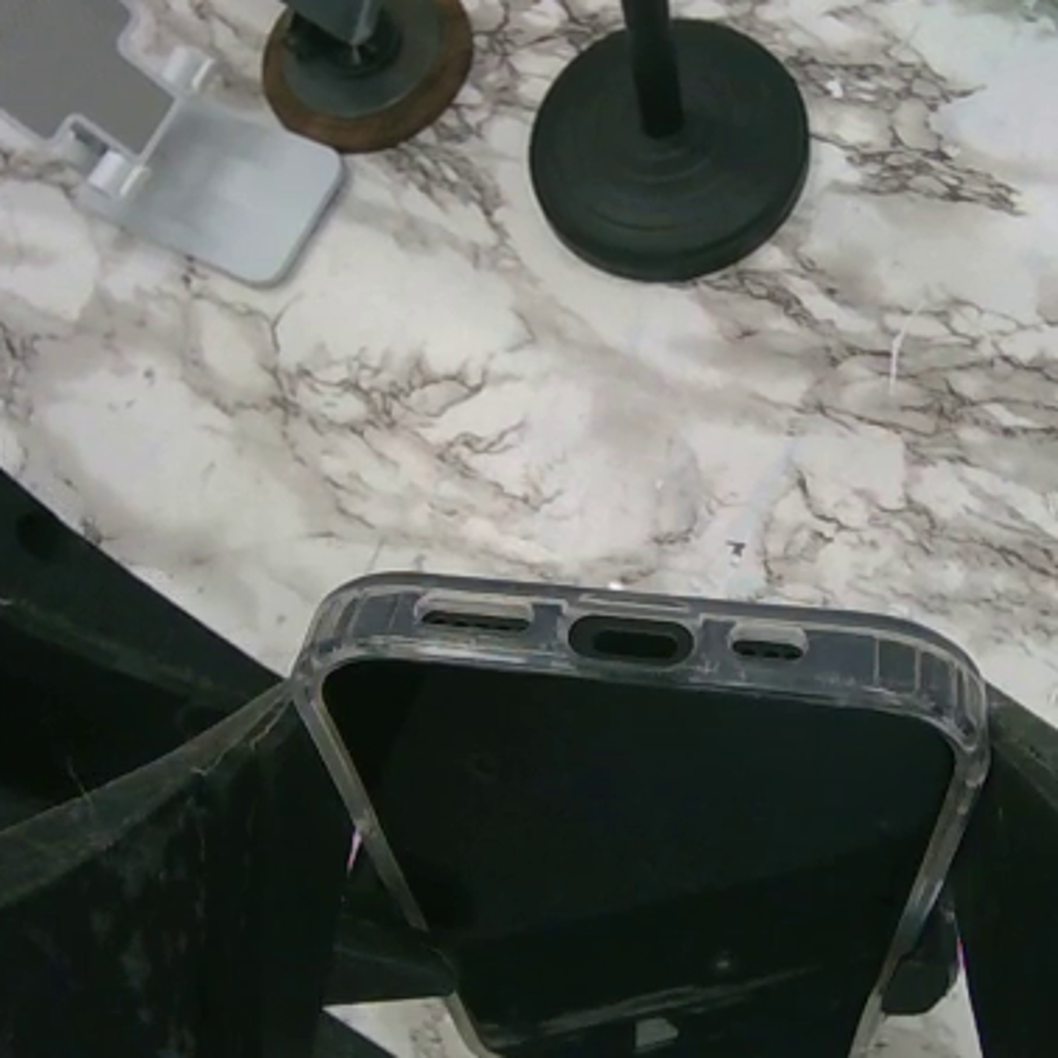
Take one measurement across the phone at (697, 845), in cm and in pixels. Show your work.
True size ≈ 7.3 cm
Endpoints: (350, 813), (949, 869)
Size in pixels = sqrt((949 - 350)^2 + (869 - 813)^2) = 602 px
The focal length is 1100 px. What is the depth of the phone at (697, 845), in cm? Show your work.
Depth = focal length * true size / size in pixels = 1100 * 7.3 / 602 = 13.3 cm
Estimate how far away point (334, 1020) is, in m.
0.378
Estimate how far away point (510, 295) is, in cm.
43.7
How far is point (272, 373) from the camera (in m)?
0.443
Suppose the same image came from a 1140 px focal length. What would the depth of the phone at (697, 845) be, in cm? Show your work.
Depth = focal length * true size / size in pixels = 1140 * 7.3 / 602 = 13.8 cm
